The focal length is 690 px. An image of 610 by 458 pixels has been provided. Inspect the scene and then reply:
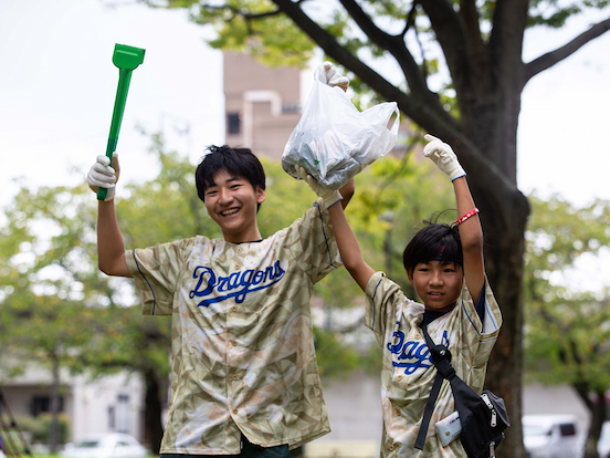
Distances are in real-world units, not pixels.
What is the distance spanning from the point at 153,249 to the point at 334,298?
12209mm

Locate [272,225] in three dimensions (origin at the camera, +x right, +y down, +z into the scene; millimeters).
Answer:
(-566, -67, 11936)

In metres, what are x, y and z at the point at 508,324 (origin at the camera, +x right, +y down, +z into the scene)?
(1.44, 0.68, 4.85)

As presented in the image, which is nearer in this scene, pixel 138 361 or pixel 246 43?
pixel 246 43

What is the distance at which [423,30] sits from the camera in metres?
6.66

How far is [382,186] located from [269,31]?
2.19m

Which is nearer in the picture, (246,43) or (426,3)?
(426,3)

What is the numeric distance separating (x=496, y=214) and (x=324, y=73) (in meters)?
2.29

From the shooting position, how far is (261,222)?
1191 cm

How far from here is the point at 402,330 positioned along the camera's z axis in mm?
2662

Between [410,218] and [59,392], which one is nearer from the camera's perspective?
[410,218]

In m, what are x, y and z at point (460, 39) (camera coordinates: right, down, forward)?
(1.11, -1.36, 4.91)

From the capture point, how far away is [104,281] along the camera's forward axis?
1314cm

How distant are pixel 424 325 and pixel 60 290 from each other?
12109 millimetres

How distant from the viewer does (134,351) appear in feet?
44.4

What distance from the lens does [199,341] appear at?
275 cm

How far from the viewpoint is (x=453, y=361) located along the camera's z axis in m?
2.54

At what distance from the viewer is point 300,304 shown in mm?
2805

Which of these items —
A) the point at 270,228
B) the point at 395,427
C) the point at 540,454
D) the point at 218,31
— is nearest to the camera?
the point at 395,427

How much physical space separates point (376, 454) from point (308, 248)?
1747 cm

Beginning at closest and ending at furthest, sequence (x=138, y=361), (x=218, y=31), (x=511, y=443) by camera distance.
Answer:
(x=511, y=443), (x=218, y=31), (x=138, y=361)

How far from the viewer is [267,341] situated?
2.73m

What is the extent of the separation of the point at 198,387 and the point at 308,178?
0.93 meters
